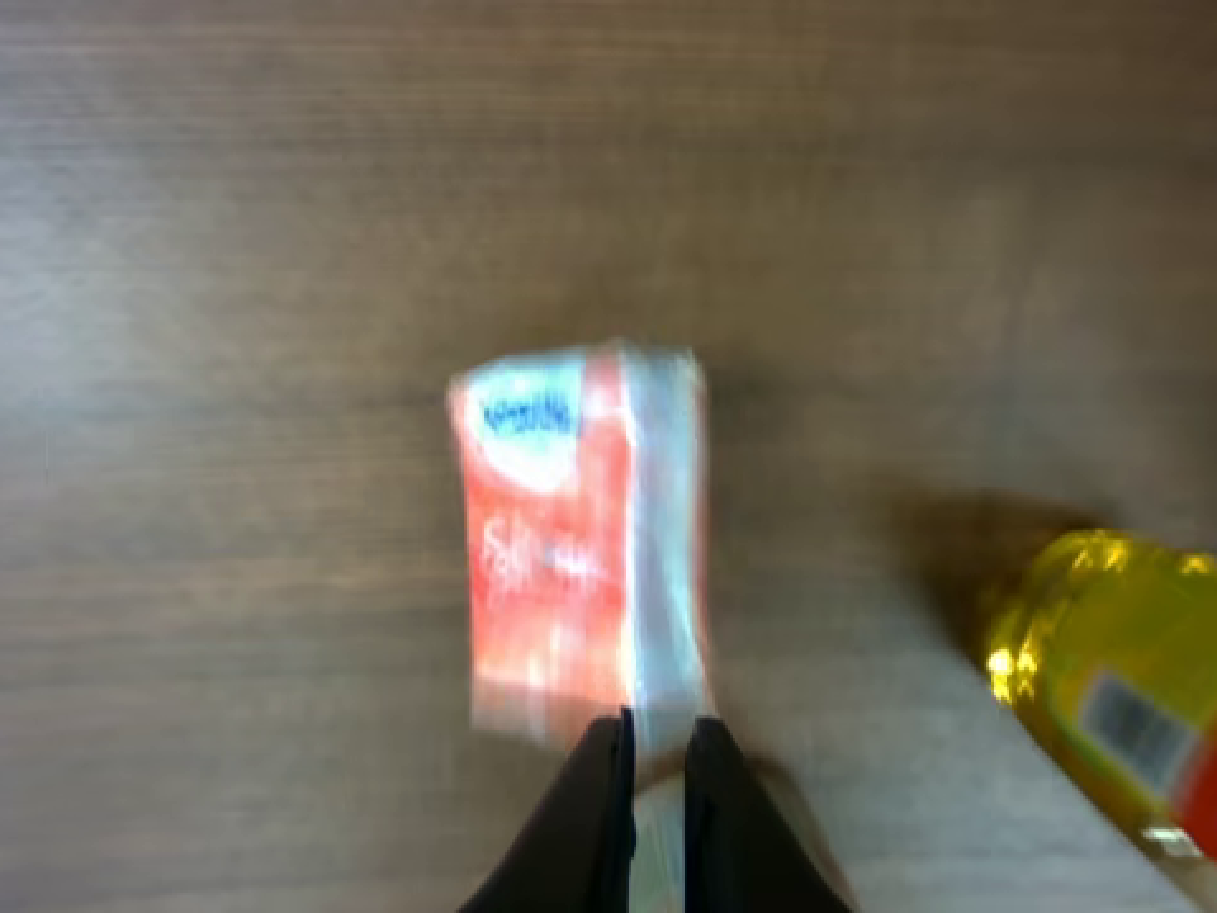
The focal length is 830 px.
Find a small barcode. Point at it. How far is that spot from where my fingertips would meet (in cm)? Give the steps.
Where the fingertips would meet: at (656, 756), depth ≈ 9.5 cm
Small barcode: at (1132, 726), depth ≈ 17.7 cm
Ahead = object depth − fingertip depth = 17.7 − 9.5 = 8.2 cm
Right of the fingertips ≈ 10.3 cm
Down from the fingertips ≈ 2.4 cm
Straight-line distance = √(ahead² + right² + down²) = √(8.2² + 10.3² + 2.4²) = 13.4 cm
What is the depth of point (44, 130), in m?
0.19
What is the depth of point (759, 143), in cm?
20.3
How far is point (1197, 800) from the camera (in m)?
0.16
